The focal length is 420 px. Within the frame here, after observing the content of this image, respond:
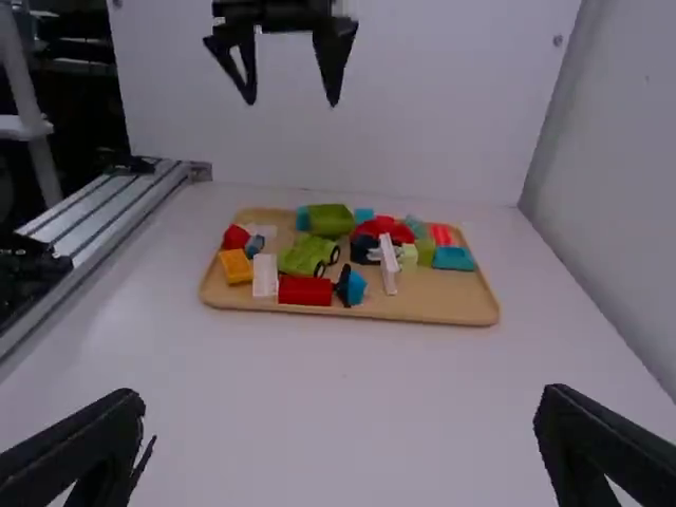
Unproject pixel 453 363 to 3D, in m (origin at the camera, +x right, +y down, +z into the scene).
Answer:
(0.124, 0.114, 0.448)

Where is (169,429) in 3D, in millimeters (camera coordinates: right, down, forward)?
(-146, 147, 353)

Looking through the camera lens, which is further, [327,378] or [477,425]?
[327,378]

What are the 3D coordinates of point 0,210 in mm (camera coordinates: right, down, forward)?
(-301, -42, 364)

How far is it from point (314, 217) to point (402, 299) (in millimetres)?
191

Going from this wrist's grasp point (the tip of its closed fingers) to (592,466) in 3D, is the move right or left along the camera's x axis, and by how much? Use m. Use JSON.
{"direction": "right", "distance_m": 0.048}

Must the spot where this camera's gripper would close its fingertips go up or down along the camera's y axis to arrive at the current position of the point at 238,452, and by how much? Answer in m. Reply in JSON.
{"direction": "down", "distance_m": 0.126}

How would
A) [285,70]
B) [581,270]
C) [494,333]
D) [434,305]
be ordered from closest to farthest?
[494,333]
[434,305]
[581,270]
[285,70]

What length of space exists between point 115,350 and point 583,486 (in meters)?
0.445

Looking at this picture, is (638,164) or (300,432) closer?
(300,432)

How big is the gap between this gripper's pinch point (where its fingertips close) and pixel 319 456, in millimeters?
281

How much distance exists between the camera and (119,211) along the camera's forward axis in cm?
61.1

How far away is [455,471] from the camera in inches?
13.44

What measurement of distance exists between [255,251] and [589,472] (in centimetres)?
53.9

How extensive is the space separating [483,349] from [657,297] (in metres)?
0.227

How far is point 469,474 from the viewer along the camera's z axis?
0.340 metres

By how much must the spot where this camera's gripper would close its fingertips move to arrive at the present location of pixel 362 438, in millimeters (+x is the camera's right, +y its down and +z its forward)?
(20, 123, 266)

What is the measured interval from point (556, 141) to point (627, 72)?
7.23 inches

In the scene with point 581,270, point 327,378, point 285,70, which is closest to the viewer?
point 327,378

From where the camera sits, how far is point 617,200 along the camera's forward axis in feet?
1.897

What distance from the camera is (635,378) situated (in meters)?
0.452

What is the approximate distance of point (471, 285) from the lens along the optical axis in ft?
1.889

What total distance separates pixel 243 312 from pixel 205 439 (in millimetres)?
172

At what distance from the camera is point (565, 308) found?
1.818ft

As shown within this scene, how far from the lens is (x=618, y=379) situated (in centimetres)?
44.8

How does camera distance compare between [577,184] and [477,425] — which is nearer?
[477,425]

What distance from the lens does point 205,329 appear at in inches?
18.24
